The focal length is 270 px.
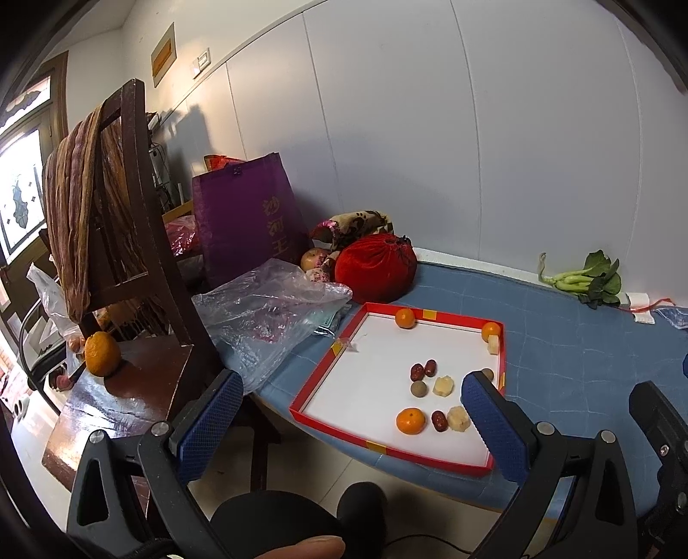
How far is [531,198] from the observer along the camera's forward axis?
43.8 centimetres

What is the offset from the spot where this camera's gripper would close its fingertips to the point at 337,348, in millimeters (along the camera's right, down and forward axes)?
(-20, 50, 290)

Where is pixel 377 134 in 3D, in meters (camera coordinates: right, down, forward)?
(0.066, -0.389, 0.550)

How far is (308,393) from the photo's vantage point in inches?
14.09

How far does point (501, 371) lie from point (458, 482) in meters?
0.17

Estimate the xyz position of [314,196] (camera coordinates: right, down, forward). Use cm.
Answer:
(-11.3, -30.6, 77.1)

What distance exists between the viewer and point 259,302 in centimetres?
47.5

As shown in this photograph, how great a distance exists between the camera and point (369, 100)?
1.649 ft

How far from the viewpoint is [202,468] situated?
67mm

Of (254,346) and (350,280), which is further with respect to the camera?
(350,280)

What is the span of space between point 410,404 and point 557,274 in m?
0.45

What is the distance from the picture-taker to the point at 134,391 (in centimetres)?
31.3

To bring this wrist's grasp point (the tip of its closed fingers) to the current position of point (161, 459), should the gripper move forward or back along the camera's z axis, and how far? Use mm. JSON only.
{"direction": "back", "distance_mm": 80}

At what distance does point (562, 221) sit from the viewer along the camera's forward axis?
418 millimetres

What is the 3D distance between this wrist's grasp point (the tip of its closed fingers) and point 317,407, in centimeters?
25.4

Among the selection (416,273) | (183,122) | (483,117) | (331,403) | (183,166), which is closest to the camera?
(331,403)

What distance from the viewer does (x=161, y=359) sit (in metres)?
0.37

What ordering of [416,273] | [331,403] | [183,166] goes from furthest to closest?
1. [183,166]
2. [416,273]
3. [331,403]

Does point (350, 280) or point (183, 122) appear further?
point (183, 122)

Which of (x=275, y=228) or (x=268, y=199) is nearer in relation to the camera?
(x=268, y=199)

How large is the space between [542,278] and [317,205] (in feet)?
2.17

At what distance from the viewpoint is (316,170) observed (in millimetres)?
708

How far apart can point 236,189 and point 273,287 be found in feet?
0.70

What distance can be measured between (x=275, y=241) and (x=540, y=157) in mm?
609

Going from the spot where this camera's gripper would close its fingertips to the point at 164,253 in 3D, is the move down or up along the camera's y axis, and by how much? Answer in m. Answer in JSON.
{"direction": "up", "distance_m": 0.100}

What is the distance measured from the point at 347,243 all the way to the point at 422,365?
352mm

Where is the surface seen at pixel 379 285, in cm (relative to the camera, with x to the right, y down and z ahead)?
(5.6, -1.9, 51.3)
